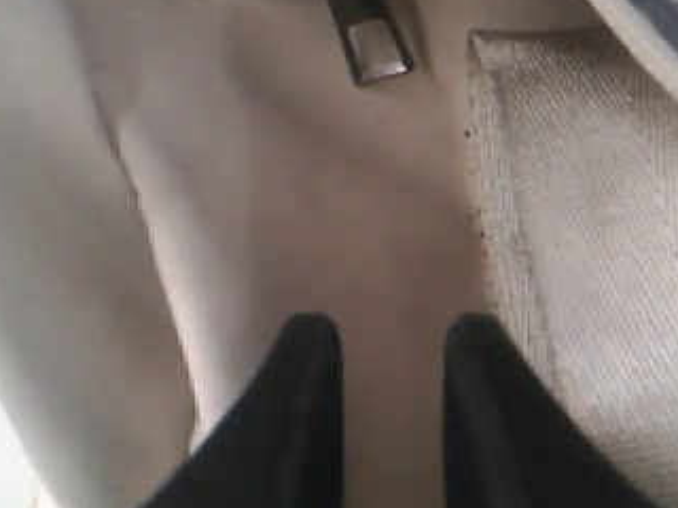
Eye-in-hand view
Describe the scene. A close-up view shows pale beige fabric with folds on the left and a wide strip of woven, ribbed material on the right. A small dark-framed, shiny metallic piece is at the top, with part of a striped light and dark item in the upper right corner. Two dark, blurry gripper fingers reach in from the bottom.
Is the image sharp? No, it is rather soft overall, and the gripper fingers at the bottom are especially blurry.
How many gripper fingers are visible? Two dark fingers.
If I'm looking through this camera, how far away is the spot at pixel <109, 473>, in mm? About 128 mm.
Let me know whether the spot at pixel <331, 151> is farther from the camera than 60 mm. Yes.
Compute the depth of the pale webbing handle located at <655, 329> in camera coordinates. (Unit: mm) About 131 mm.
Can you tell how far the spot at pixel <655, 312> is from the camera, in mm? About 131 mm.
